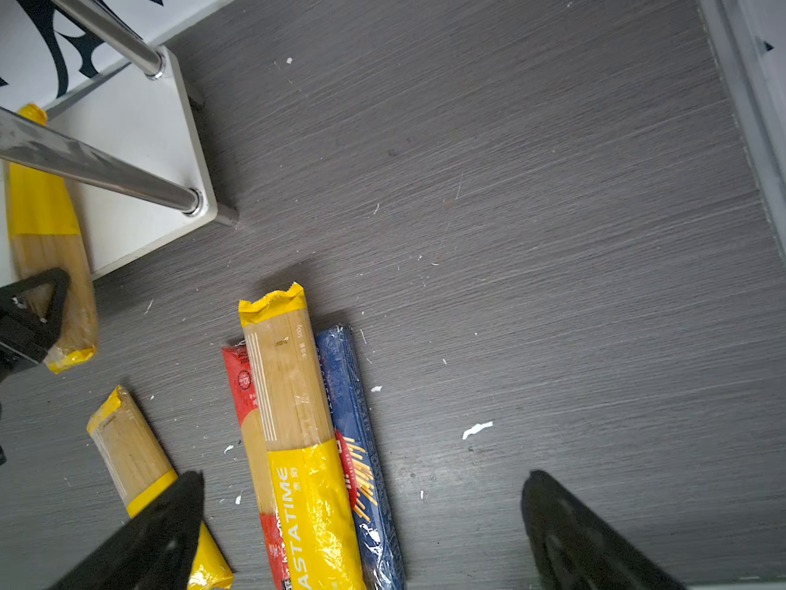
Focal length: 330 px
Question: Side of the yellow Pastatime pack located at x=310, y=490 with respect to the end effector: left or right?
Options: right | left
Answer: left

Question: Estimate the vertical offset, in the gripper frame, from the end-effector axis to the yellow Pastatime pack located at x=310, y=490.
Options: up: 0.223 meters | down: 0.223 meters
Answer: down: 0.223 meters

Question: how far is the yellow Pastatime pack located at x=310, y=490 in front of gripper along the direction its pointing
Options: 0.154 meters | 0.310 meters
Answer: 0.154 meters

